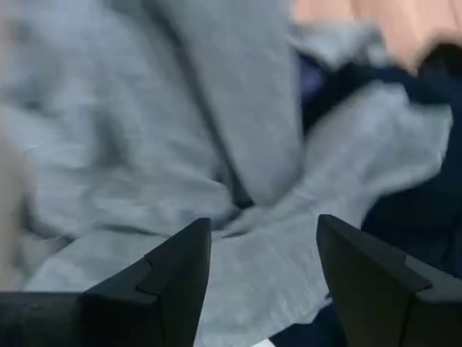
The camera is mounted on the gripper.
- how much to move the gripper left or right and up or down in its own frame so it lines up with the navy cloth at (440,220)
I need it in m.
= 0.111 right and 0.033 down
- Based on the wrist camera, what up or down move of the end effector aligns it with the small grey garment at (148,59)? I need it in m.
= 0.058 up
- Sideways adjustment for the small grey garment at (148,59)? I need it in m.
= 0.059 left
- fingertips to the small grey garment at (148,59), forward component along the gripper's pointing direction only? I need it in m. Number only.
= 0.081
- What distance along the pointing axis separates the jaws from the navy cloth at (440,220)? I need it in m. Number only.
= 0.071
